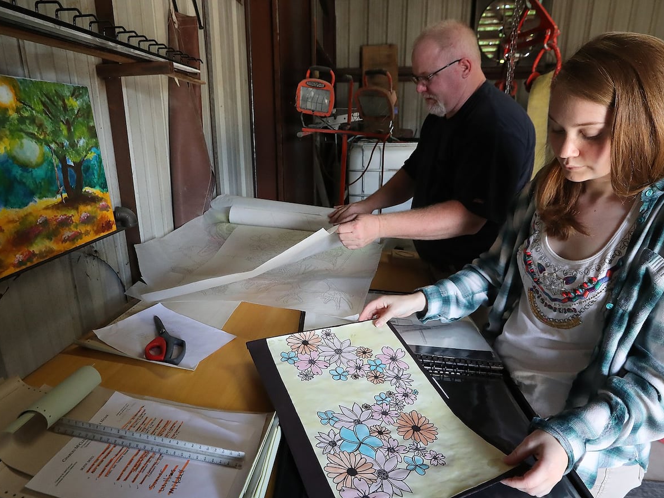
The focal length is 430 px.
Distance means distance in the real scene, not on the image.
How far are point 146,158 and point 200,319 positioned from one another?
0.55m

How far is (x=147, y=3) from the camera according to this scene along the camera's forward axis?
120 centimetres

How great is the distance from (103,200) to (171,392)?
500 millimetres

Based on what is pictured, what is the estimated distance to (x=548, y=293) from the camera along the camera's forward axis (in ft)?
2.96

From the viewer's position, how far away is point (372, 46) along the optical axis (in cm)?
511

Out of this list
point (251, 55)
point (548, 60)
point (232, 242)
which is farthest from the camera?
point (548, 60)

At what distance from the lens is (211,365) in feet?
2.72

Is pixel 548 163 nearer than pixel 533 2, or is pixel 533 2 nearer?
pixel 548 163

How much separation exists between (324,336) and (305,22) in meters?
2.90

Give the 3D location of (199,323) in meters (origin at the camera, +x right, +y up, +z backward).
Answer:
(-0.31, -0.17, -0.97)

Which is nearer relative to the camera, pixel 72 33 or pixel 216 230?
pixel 72 33

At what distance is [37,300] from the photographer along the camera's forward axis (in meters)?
0.86

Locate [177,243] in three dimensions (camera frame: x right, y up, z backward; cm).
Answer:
(-50, 2, -134)

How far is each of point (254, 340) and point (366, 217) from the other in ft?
1.53

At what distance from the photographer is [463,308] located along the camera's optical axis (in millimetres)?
1025

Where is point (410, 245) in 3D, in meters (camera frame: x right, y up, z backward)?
(0.31, 0.02, -1.78)

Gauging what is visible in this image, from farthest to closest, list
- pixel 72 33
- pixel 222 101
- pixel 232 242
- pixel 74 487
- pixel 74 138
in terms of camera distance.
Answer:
pixel 222 101 → pixel 232 242 → pixel 74 138 → pixel 72 33 → pixel 74 487

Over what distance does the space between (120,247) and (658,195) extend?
1.20 metres

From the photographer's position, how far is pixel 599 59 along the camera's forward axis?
2.45 ft

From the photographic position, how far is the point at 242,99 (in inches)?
84.9

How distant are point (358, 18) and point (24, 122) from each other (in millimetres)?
5110

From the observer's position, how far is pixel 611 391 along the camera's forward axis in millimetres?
707

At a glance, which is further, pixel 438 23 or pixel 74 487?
pixel 438 23
